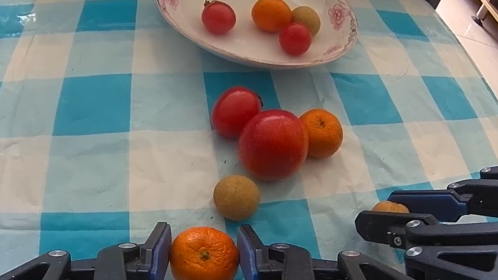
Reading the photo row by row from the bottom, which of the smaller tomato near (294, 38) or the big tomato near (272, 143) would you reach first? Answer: the big tomato
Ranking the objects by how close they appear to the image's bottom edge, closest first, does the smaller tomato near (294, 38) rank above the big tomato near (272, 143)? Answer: no
